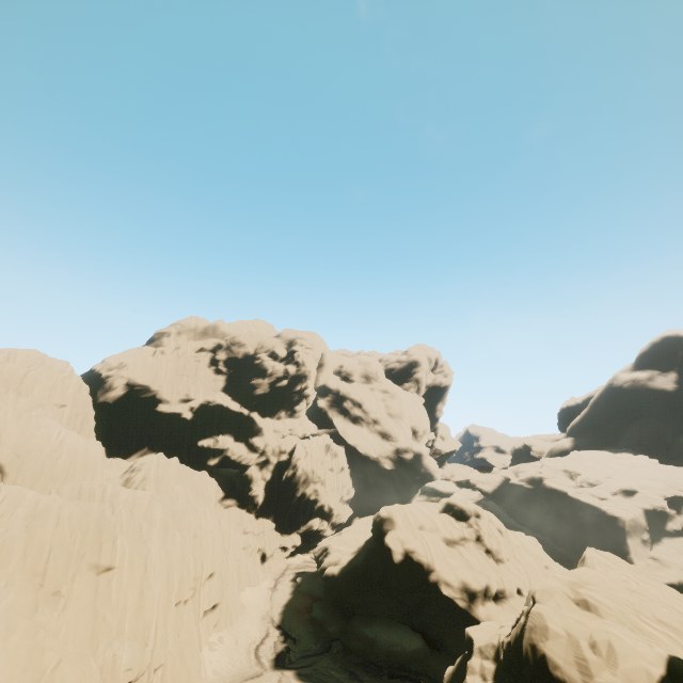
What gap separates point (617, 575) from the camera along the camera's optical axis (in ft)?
61.3

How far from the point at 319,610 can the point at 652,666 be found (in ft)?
96.7

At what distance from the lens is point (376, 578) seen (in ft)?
108

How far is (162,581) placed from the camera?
24406mm

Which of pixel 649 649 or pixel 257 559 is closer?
pixel 649 649

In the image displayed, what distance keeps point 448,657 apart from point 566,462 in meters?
50.0

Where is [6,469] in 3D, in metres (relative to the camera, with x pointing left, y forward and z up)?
(28.35, 28.94, -10.81)

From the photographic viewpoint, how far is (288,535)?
5247 cm

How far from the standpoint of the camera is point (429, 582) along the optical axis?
95.9 feet

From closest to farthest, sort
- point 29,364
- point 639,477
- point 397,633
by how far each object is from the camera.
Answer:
point 397,633, point 29,364, point 639,477

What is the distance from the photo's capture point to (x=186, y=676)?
22.3 metres

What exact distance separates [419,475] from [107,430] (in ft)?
183

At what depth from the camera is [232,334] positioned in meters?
70.4

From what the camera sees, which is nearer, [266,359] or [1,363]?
[1,363]

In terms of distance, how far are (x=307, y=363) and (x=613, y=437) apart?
73.7m

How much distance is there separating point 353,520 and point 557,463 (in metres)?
39.7

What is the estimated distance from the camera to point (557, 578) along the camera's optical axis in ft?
55.2

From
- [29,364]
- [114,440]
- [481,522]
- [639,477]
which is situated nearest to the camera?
[481,522]

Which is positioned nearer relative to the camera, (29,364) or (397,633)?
(397,633)

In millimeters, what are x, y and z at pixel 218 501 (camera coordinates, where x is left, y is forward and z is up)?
(17708, 49062, -22921)

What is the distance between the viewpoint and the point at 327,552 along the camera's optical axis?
3931 centimetres

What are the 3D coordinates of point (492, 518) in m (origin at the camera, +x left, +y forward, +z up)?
(-15.39, 34.81, -18.00)

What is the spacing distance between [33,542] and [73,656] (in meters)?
7.32
